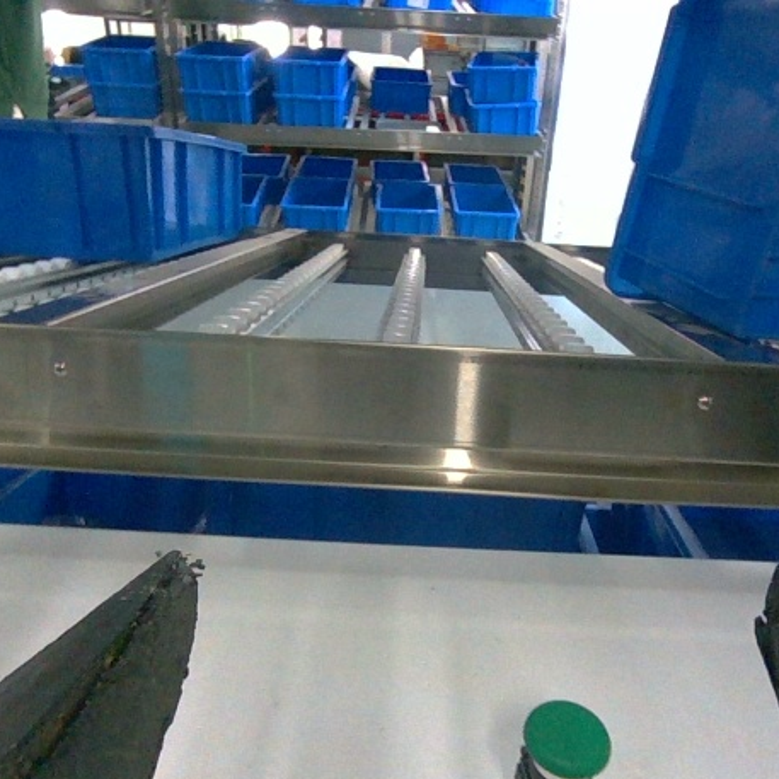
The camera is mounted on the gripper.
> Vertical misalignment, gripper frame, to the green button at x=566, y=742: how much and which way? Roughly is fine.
Down 20 cm
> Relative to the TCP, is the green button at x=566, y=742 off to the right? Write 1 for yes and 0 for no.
1
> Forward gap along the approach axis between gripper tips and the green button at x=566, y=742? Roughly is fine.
11 cm
